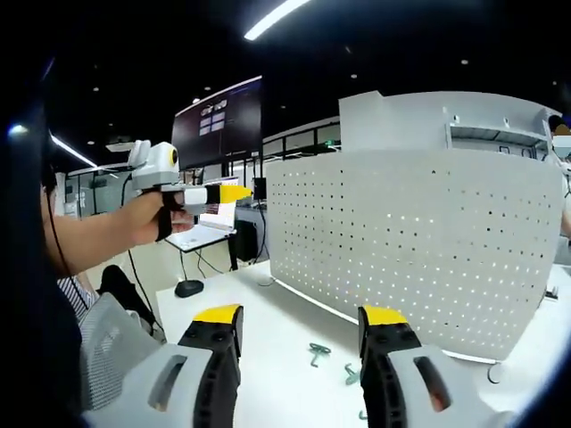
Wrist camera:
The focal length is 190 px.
Tell me the distance from the viewpoint to point (173, 290). Give it in m.
~0.487 m.
Compute the norm of the vector from the worktop seen at (267, 357) to point (267, 305). Give it in m.
~0.183 m.
If you stretched a string from point (173, 290) straight to point (441, 114), how long would it be? Give it in m.
~3.206 m.
distance from camera to point (323, 194)? Give it in m.
~0.406 m.
Could you estimate how far point (397, 139) is from the camera? Give it in m.
~2.323 m.
Is the worktop seen at (267, 357) more in the foreground than point (167, 163)?
No.
Tell me the distance between the camera and point (267, 305). Give it in m.
~0.463 m.
